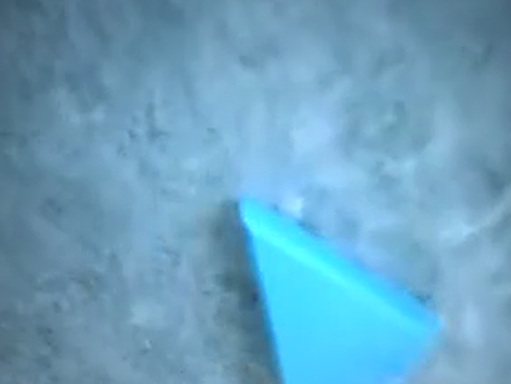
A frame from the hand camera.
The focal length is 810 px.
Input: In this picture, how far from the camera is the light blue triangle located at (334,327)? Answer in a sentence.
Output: From the viewpoint of this photo, the light blue triangle located at (334,327) is 11.4 cm away.
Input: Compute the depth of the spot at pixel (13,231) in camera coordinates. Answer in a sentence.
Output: Measured from the camera, the spot at pixel (13,231) is 12.1 cm away.
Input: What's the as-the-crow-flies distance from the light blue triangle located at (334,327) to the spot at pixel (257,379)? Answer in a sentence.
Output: The segment joining the light blue triangle located at (334,327) and the spot at pixel (257,379) has a length of 2.1 cm.
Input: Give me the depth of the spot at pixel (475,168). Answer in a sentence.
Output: The range from the camera to the spot at pixel (475,168) is 11.7 cm.
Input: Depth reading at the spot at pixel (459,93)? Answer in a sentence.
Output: Seen from the camera, the spot at pixel (459,93) lies at a depth of 11.4 cm.
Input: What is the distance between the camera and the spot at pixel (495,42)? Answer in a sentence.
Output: The depth of the spot at pixel (495,42) is 11.2 cm.
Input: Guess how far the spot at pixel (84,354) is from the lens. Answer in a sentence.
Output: Along the camera's viewing axis, the spot at pixel (84,354) is 12.7 cm out.
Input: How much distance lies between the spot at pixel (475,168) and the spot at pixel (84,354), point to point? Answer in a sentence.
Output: The distance separating the spot at pixel (475,168) and the spot at pixel (84,354) is roughly 6.6 cm.
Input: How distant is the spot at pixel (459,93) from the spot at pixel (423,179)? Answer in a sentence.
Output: A straight line from the spot at pixel (423,179) to the spot at pixel (459,93) would be 1.3 cm long.
